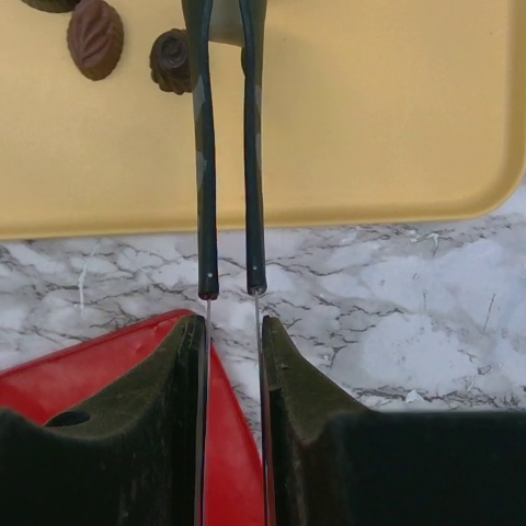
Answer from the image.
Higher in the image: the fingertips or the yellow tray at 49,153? The yellow tray at 49,153 is higher in the image.
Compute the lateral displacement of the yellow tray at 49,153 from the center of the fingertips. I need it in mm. Best guess: 97 millimetres to the left.
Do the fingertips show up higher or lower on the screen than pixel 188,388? The fingertips are higher in the image.
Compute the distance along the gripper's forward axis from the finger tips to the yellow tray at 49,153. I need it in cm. Around 11.6 centimetres forward.
